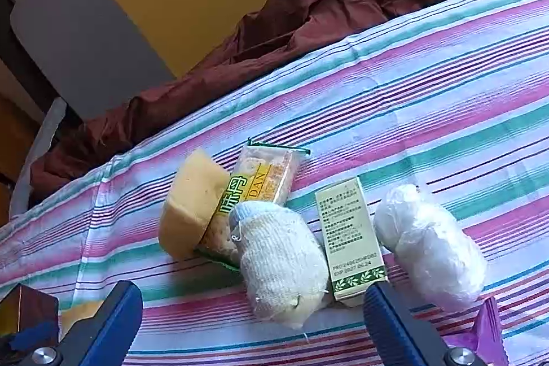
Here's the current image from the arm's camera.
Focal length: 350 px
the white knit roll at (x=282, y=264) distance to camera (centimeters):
18.6
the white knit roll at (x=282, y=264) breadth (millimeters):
49
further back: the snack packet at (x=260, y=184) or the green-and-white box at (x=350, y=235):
snack packet
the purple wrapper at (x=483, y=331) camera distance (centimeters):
13.4
